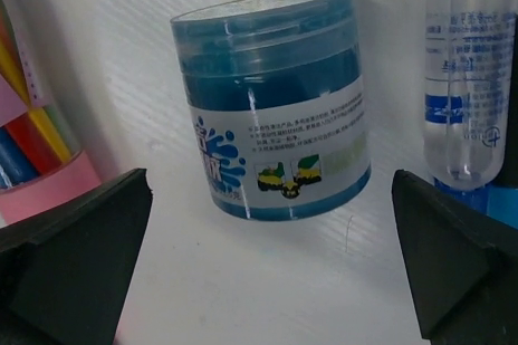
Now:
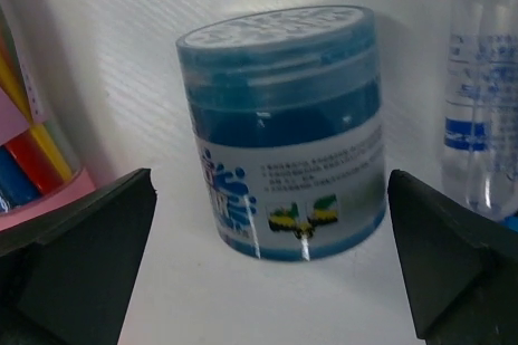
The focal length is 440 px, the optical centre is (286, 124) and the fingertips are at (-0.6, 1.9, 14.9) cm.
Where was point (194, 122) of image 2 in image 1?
[188, 93]
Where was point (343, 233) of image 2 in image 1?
[327, 193]
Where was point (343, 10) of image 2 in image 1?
out of view
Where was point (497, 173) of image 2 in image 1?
[474, 141]
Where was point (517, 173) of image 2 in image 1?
[493, 139]
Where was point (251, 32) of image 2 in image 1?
[240, 9]
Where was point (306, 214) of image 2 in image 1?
[291, 173]
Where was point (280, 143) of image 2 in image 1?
[266, 105]
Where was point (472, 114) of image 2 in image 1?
[448, 87]
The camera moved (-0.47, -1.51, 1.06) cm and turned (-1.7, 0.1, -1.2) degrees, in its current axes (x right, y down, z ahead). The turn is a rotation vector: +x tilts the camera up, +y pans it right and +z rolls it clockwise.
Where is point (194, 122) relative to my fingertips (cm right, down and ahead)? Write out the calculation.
Same point in image 1: (188, 93)
Lens distortion: small
Without the rotation = (188, 93) rotated by (1.7, -0.1, 1.2) degrees = (188, 78)
Shift in y = 78 − 122 = -44 px
Pixels from centre = 78 − 124 = -46 px
Depth = (focal length × move down − pixels from centre × move ahead) / shift = (440 × (-1.51) − (-46) × 1.06) / (-44) = (-664.4 − (-48.76)) / (-44) = -615.64 / (-44) = 14.0 cm
Right of the camera = (x − centre x) × depth / focal length = (194 − 286) × 14.0 / 440 = -2.9 cm
Down from the camera = (y − centre y) × depth / focal length = (122 − 124) × 14.0 / 440 = -0.1 cm
From the fingertips = (right, down, depth) − fingertips = (-2.9, -0.1, 14.0) − (-0.6, 1.9, 14.9) = (-2.3, -2.0, -0.9) cm
Between the fingers? no
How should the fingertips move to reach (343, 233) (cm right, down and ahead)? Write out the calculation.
Same point in image 1: (327, 193)
Lens distortion: small
Without the rotation = (327, 193) rotated by (1.7, -0.1, 1.2) degrees = (325, 181)
Shift in y = 181 − 233 = -52 px
Pixels from centre = 181 − 124 = 57 px
Depth = (focal length × move down − pixels from centre × move ahead) / shift = (440 × (-1.51) − 57 × 1.06) / (-52) = (-664.4 − 60.42) / (-52) = -724.82 / (-52) = 13.9 cm
Right of the camera = (x − centre x) × depth / focal length = (343 − 286) × 13.9 / 440 = 1.8 cm
Down from the camera = (y − centre y) × depth / focal length = (233 − 124) × 13.9 / 440 = 3.4 cm
From the fingertips = (right, down, depth) − fingertips = (1.8, 3.4, 13.9) − (-0.6, 1.9, 14.9) = (2.4, 1.5, -1.0) cm
Between the fingers? maybe
